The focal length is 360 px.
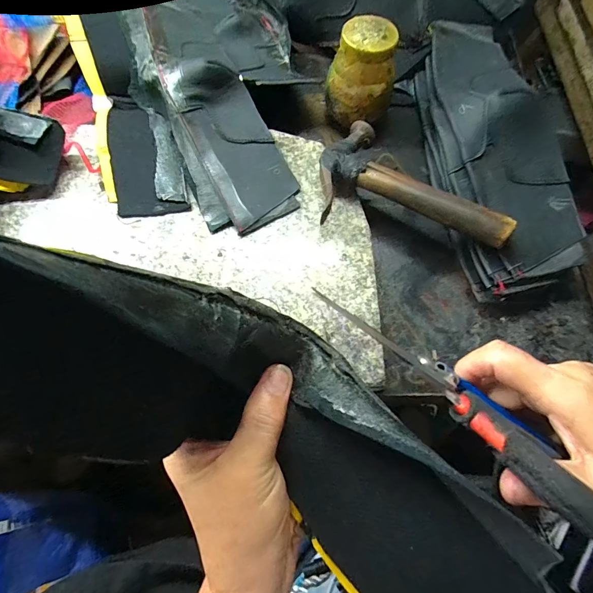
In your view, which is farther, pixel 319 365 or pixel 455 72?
pixel 455 72

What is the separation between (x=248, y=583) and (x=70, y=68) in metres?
0.53

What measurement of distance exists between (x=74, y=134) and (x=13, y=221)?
0.375ft

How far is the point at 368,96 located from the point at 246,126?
0.13 meters

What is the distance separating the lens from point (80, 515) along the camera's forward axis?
1.352 ft

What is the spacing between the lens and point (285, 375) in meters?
0.19

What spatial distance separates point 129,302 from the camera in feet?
0.38

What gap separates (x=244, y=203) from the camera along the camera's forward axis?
0.34m

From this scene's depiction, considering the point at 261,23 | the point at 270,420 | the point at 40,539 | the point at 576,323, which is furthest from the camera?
the point at 261,23

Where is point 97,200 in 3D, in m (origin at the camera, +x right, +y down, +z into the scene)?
(-0.193, -0.093, 0.344)

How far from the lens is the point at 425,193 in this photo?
1.040 ft

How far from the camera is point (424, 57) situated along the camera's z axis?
1.383 ft

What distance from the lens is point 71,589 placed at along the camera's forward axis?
306 mm

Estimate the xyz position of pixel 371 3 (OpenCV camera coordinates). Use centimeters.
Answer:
(8.6, -33.6, 40.8)

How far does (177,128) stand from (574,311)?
41.5 cm

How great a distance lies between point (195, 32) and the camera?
1.350ft

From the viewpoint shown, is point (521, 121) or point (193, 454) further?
point (521, 121)

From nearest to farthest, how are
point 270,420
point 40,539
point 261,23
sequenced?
point 270,420, point 40,539, point 261,23

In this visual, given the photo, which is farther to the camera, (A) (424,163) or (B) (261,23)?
(B) (261,23)

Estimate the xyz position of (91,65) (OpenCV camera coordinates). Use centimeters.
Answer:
(-22.6, -25.4, 39.0)

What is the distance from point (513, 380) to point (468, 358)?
1.06 inches

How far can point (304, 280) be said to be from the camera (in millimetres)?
322

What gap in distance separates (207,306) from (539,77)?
57.67 inches
